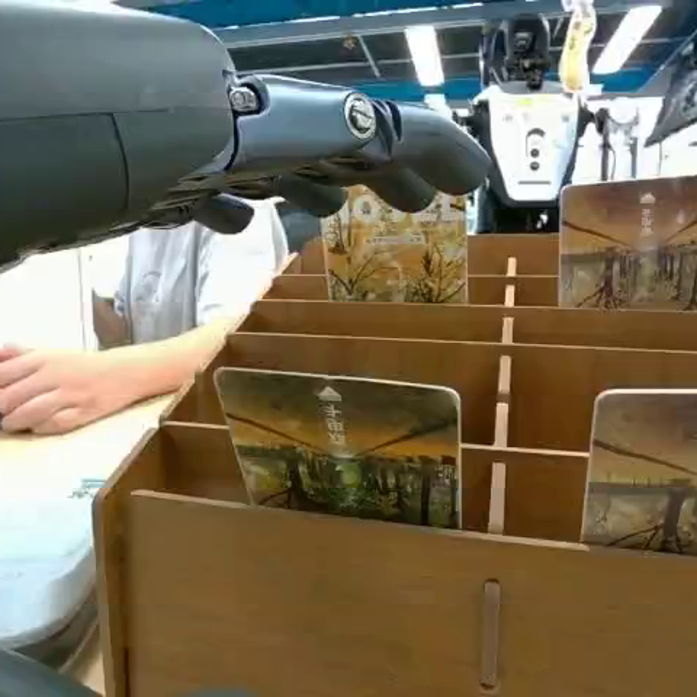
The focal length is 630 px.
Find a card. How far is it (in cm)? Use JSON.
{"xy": [648, 228], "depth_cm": 18.9}
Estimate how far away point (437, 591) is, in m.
0.130
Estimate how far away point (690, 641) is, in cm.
11.8
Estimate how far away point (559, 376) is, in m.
0.180
